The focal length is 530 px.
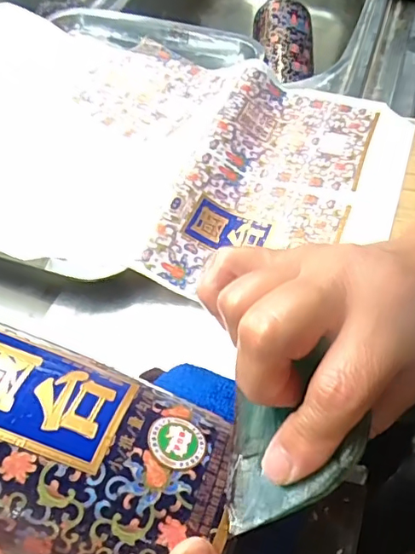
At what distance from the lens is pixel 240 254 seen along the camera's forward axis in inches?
8.87

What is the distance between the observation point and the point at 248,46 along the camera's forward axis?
1.849 ft

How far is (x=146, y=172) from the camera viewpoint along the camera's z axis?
0.467 m

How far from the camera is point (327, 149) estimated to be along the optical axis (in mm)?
479

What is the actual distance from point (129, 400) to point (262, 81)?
411 millimetres

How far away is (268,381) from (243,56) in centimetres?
46.3

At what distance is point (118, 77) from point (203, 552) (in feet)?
1.676

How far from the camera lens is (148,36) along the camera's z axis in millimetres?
614

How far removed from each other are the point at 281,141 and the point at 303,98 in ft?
0.237

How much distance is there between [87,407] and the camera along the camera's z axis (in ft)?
0.672

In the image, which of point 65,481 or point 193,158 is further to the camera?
point 193,158

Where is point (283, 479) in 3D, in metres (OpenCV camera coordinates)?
(0.027, 0.072, 0.182)

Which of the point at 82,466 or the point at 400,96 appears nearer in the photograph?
the point at 82,466

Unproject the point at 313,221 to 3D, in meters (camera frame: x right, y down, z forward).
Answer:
(0.087, -0.045, 0.424)

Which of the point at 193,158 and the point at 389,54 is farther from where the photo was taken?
the point at 389,54

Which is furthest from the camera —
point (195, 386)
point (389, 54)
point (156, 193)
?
point (389, 54)

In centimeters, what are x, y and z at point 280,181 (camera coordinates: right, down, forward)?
(6.6, -8.3, 46.0)

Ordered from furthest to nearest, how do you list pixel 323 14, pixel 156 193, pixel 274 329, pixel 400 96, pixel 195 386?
pixel 323 14
pixel 400 96
pixel 156 193
pixel 195 386
pixel 274 329

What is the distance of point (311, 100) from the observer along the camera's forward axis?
0.531 metres

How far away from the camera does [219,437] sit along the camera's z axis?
21.4 cm

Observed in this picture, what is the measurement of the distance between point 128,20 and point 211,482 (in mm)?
565

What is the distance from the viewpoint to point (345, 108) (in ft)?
1.706

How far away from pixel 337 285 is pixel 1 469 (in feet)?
0.440
